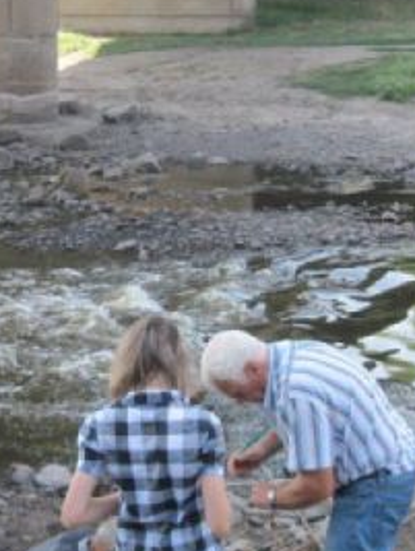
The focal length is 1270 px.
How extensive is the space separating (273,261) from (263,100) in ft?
40.1

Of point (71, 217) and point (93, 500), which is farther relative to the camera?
point (71, 217)

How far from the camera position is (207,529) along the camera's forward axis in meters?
4.06

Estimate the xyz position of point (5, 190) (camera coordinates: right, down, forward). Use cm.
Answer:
(-254, -106, 1586)

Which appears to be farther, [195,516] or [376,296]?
[376,296]

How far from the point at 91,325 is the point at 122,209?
464 centimetres

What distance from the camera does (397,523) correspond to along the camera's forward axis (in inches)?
175

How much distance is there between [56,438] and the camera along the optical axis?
781cm

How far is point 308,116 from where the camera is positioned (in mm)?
22719

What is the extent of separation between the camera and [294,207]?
15.4 m

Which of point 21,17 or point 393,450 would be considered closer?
point 393,450

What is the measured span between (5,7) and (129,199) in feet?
18.5

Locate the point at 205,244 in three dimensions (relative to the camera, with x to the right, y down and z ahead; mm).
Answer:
(-23, -317, 13061)

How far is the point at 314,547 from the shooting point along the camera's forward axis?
525 centimetres

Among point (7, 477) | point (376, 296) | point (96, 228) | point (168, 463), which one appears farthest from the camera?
point (96, 228)

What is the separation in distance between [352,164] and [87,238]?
6341mm

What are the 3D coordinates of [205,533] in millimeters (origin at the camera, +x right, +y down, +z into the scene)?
(-7, 824, 4067)

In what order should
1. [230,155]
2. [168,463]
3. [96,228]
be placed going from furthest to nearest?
[230,155] > [96,228] > [168,463]

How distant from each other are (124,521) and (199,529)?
0.24 m

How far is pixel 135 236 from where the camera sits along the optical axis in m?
13.4

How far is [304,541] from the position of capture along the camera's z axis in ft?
17.4

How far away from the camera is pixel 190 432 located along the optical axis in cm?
396

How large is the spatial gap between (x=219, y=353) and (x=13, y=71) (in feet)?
53.3
